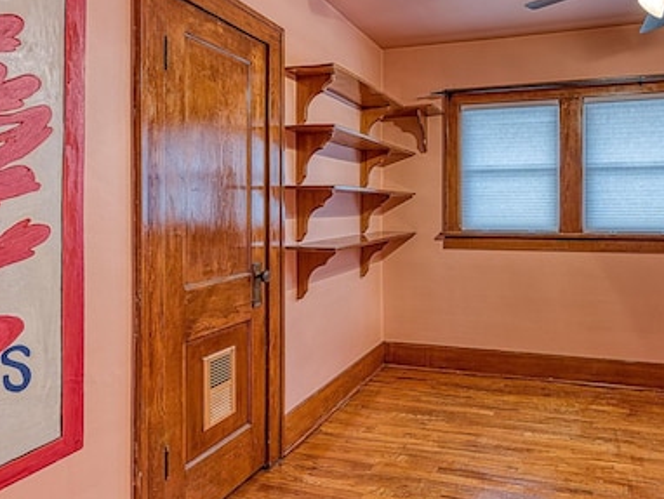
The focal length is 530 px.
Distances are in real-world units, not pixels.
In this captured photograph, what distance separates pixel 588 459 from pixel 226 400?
1.86 metres

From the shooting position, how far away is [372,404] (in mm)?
3632

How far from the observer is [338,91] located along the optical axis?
344cm

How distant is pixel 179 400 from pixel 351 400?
166cm

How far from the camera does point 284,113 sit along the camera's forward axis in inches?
113

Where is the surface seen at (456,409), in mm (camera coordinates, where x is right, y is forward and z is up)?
(825, 3476, -1037)

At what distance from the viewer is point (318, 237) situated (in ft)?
10.9

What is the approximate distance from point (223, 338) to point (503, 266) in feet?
7.59

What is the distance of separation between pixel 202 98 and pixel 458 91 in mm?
2314

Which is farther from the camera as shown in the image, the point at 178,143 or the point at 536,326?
the point at 536,326

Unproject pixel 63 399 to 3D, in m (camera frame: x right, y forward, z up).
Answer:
(-0.80, 1.83, -0.45)

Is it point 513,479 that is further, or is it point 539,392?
point 539,392

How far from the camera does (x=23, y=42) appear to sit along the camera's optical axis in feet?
5.30

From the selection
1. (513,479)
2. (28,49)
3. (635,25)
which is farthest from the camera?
(635,25)

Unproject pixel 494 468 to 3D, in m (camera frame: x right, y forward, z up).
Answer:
(0.84, 2.70, -1.11)

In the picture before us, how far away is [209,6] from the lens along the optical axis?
229cm

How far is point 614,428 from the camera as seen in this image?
9.95 feet

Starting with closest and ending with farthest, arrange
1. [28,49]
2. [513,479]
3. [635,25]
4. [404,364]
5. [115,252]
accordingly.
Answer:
[28,49] → [115,252] → [513,479] → [635,25] → [404,364]

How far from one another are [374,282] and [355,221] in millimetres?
609

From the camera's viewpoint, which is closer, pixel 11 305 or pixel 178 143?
pixel 11 305

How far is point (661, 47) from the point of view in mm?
3311

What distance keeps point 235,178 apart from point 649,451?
8.49 ft

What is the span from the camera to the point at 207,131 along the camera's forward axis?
2355mm
